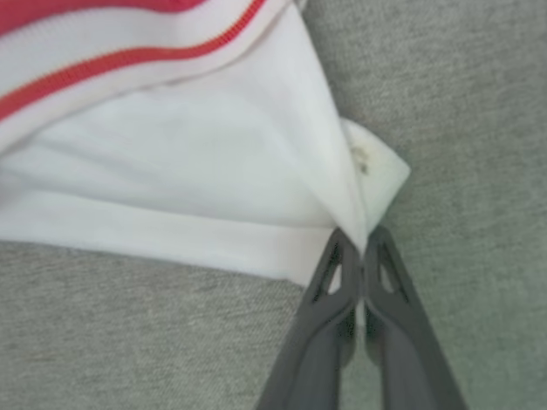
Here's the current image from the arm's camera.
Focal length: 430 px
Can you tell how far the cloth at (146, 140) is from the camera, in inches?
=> 4.5 inches
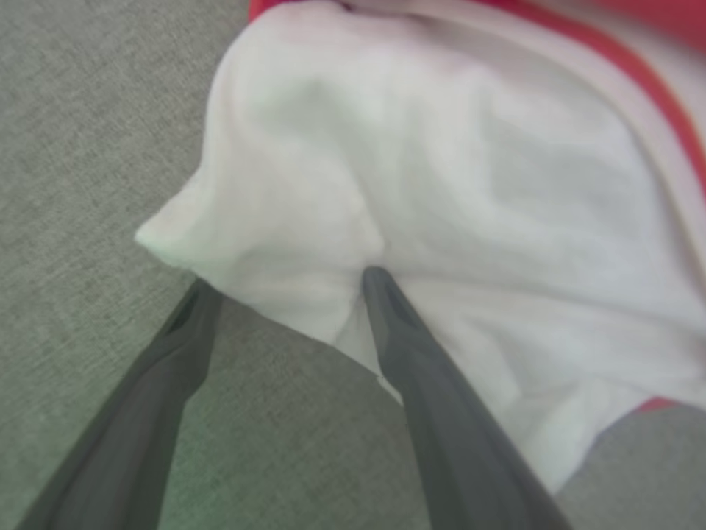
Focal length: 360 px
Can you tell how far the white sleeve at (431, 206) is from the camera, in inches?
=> 3.6 inches
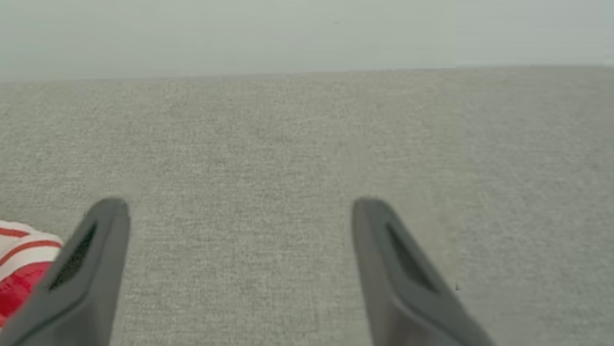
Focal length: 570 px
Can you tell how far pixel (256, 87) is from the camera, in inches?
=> 16.1 inches
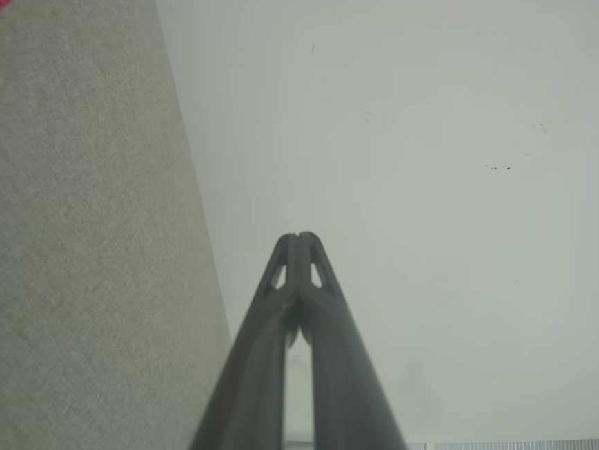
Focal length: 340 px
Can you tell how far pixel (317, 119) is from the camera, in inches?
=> 22.2 inches
